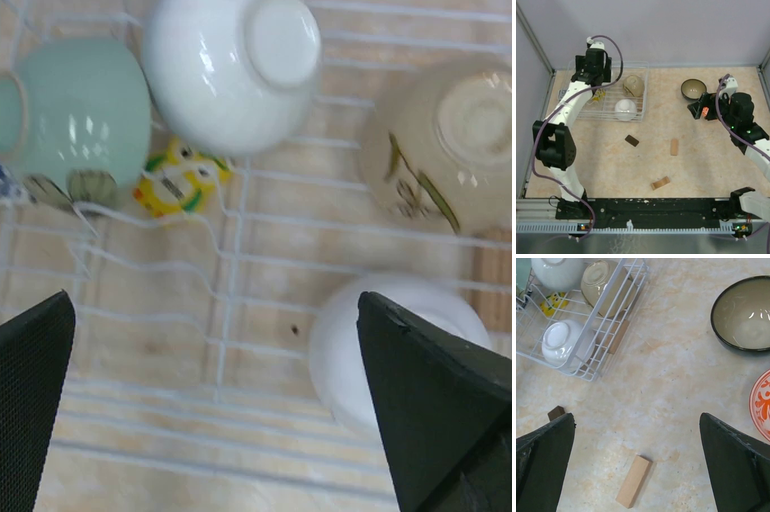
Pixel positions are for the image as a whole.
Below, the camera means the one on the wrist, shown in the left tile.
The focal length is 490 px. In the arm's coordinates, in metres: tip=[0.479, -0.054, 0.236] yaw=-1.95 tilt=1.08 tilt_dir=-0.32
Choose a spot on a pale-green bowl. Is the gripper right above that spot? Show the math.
Pale-green bowl: pixel (70, 111)
Where the gripper would land: (244, 326)
Offset right in the picture: about -0.092 m
Offset up in the picture: about 0.114 m
Picture right, in the arm's axes = (cos(yaw), sin(yaw)) = (cos(-1.95), sin(-1.95)) = (-0.370, -0.929)
Picture up, in the arm's axes = (-sin(yaw), cos(yaw)) = (0.929, -0.370)
Move = offset right * picture right + offset up * picture up = -0.092 * (-0.370, -0.929) + 0.114 * (0.929, -0.370) = (0.140, 0.043) m
Target = tip + move = (0.479, -0.054) + (0.140, 0.043) = (0.619, -0.011) m
Length of the move = sqrt(0.140^2 + 0.043^2) = 0.146 m
Lined up (within 0.02 m)? 0.146 >= 0.02, so no
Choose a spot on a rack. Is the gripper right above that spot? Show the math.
Rack: pixel (228, 254)
Where the gripper would land: (244, 326)
Offset right in the picture: about -0.012 m
Offset up in the picture: about 0.052 m
Picture right, in the arm's axes = (cos(yaw), sin(yaw)) = (cos(-1.95), sin(-1.95)) = (-0.370, -0.929)
Picture up, in the arm's axes = (-sin(yaw), cos(yaw)) = (0.929, -0.370)
Move = offset right * picture right + offset up * picture up = -0.012 * (-0.370, -0.929) + 0.052 * (0.929, -0.370) = (0.053, -0.008) m
Target = tip + move = (0.479, -0.054) + (0.053, -0.008) = (0.532, -0.062) m
Length of the move = sqrt(0.053^2 + (-0.008)^2) = 0.054 m
Lined up (within 0.02 m)? 0.054 >= 0.02, so no
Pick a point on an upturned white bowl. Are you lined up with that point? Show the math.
Upturned white bowl: pixel (232, 56)
Where the gripper would land: (244, 326)
Offset right in the picture: about -0.001 m
Offset up in the picture: about 0.136 m
Picture right, in the arm's axes = (cos(yaw), sin(yaw)) = (cos(-1.95), sin(-1.95)) = (-0.370, -0.929)
Picture up, in the arm's axes = (-sin(yaw), cos(yaw)) = (0.929, -0.370)
Move = offset right * picture right + offset up * picture up = -0.001 * (-0.370, -0.929) + 0.136 * (0.929, -0.370) = (0.127, -0.049) m
Target = tip + move = (0.479, -0.054) + (0.127, -0.049) = (0.606, -0.103) m
Length of the move = sqrt(0.127^2 + (-0.049)^2) = 0.136 m
Lined up (within 0.02 m)? 0.136 >= 0.02, so no
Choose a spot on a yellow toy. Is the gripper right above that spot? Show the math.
Yellow toy: pixel (182, 179)
Where the gripper would land: (244, 326)
Offset right in the picture: about -0.044 m
Offset up in the picture: about 0.105 m
Picture right, in the arm's axes = (cos(yaw), sin(yaw)) = (cos(-1.95), sin(-1.95)) = (-0.370, -0.929)
Picture up, in the arm's axes = (-sin(yaw), cos(yaw)) = (0.929, -0.370)
Move = offset right * picture right + offset up * picture up = -0.044 * (-0.370, -0.929) + 0.105 * (0.929, -0.370) = (0.114, 0.002) m
Target = tip + move = (0.479, -0.054) + (0.114, 0.002) = (0.593, -0.052) m
Length of the move = sqrt(0.114^2 + 0.002^2) = 0.114 m
Lined up (within 0.02 m)? 0.114 >= 0.02, so no
